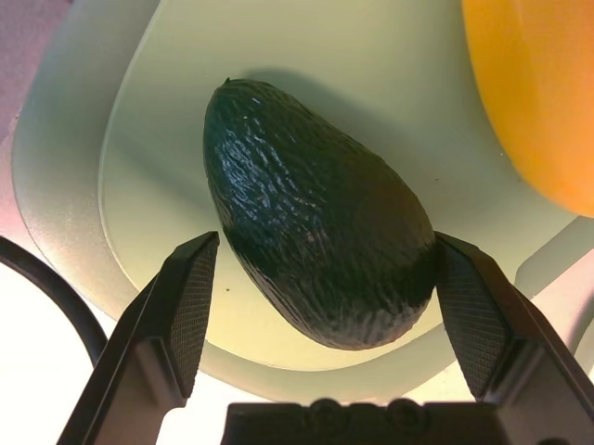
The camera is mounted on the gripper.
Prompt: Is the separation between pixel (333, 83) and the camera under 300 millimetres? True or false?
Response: True

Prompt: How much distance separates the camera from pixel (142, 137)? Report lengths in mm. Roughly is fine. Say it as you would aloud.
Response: One hundred thirty-three millimetres

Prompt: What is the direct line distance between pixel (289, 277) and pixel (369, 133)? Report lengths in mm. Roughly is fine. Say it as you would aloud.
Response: Sixty-six millimetres

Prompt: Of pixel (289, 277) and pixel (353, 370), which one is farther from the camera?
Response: Pixel (353, 370)

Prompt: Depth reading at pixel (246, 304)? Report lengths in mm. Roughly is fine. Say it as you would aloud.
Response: One hundred sixty-four millimetres

